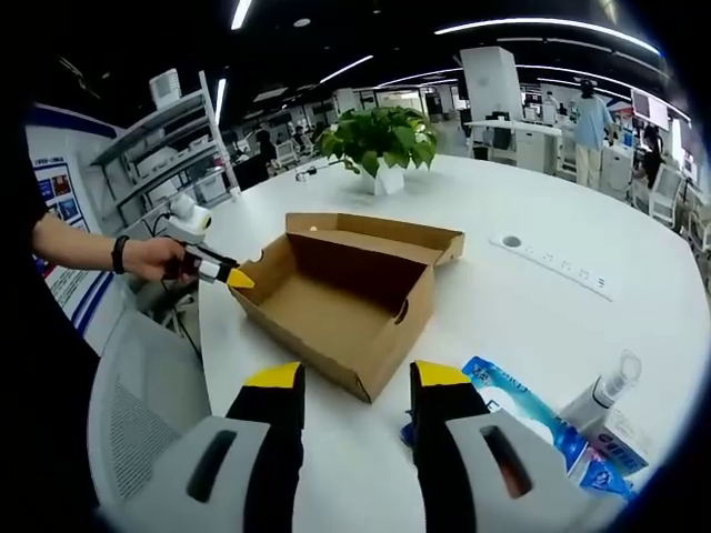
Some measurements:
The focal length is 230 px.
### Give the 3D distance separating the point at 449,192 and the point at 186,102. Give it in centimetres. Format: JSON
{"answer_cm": 238.6}

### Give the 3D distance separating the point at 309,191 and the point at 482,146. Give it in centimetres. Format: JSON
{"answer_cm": 380.9}

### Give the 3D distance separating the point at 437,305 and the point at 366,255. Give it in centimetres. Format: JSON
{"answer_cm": 12.8}

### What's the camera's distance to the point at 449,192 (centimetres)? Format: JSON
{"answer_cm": 64.0}

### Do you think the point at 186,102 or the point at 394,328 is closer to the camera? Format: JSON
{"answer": "point at 394,328"}

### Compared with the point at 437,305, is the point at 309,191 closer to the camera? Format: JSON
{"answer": false}

